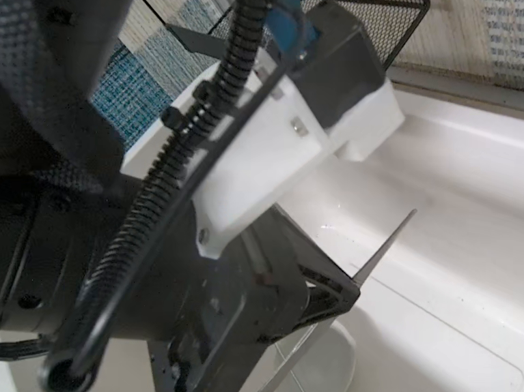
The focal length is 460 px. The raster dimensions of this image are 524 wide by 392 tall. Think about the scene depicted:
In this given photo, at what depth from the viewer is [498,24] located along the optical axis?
39.4cm

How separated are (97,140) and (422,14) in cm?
36.0

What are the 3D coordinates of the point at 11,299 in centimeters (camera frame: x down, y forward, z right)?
(2.8, 15.1, -7.0)

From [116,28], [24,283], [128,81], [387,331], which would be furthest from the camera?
[128,81]

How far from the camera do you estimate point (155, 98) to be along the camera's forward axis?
74.7 centimetres

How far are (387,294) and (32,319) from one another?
0.863 ft

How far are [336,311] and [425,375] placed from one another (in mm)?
112

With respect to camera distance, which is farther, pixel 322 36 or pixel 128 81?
pixel 128 81

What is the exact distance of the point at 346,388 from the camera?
33.1 centimetres

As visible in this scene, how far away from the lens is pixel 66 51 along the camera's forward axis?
0.120 m

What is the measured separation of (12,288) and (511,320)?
278mm

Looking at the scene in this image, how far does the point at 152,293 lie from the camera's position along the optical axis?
0.552 ft

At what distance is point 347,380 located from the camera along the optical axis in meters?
0.333

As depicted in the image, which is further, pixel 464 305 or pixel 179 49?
pixel 179 49

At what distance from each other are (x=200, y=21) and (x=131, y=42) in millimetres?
104

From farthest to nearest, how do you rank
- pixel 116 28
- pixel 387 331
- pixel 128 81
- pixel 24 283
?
pixel 128 81 → pixel 387 331 → pixel 24 283 → pixel 116 28

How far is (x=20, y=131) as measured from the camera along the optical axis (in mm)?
127

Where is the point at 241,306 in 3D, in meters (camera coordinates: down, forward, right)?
(0.034, 0.154, -0.005)

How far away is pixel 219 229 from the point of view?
0.170 meters

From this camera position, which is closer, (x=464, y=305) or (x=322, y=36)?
(x=322, y=36)

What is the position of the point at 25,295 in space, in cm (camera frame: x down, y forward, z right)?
(2.8, 15.4, -6.8)

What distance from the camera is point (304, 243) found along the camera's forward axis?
21.1 cm
